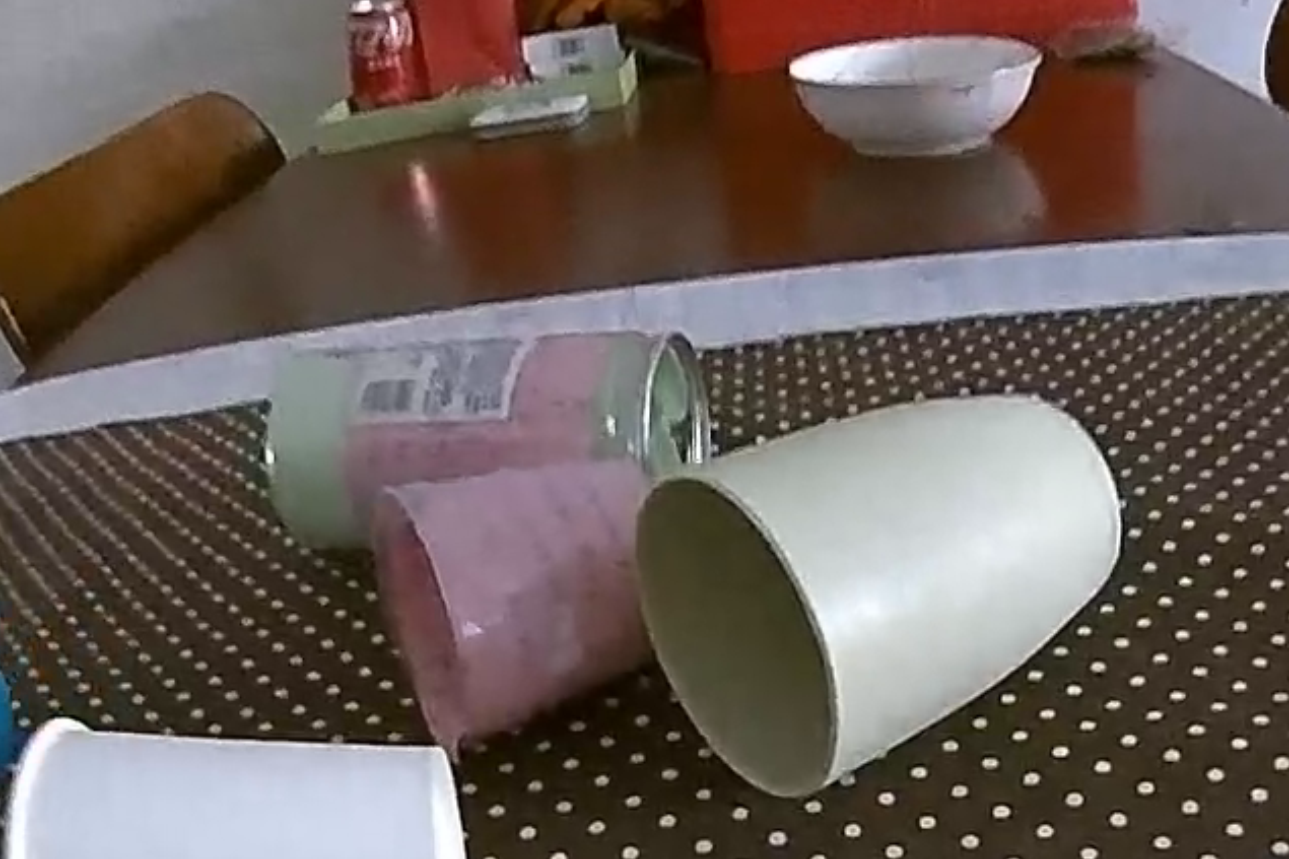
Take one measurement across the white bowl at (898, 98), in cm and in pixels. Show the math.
True size ≈ 14.7 cm
Edge pixels: (804, 104), (1029, 89)
Size in the image = √((1029 − 804)² + (104 − 89)²) = 225 px
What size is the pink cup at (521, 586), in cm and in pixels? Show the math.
True size ≈ 6.2 cm
Edge pixels: (505, 472), (540, 713)
Size in the image = √((540 − 505)² + (713 − 472)²) = 244 px
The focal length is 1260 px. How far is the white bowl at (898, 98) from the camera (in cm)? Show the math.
Depth = focal length × true size ÷ size in the image = 1260 × 14.7 ÷ 225 = 82.3 cm
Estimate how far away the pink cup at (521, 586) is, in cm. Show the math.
Depth = focal length × true size ÷ size in the image = 1260 × 6.2 ÷ 244 = 32.0 cm
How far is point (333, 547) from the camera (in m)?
0.394
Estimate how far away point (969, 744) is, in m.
0.302
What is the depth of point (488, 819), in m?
0.293
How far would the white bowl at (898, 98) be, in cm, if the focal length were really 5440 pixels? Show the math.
Depth = focal length × true size ÷ size in the image = 5440 × 14.7 ÷ 225 = 355.4 cm
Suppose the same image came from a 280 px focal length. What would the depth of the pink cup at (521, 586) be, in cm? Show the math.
Depth = focal length × true size ÷ size in the image = 280 × 6.2 ÷ 244 = 7.1 cm
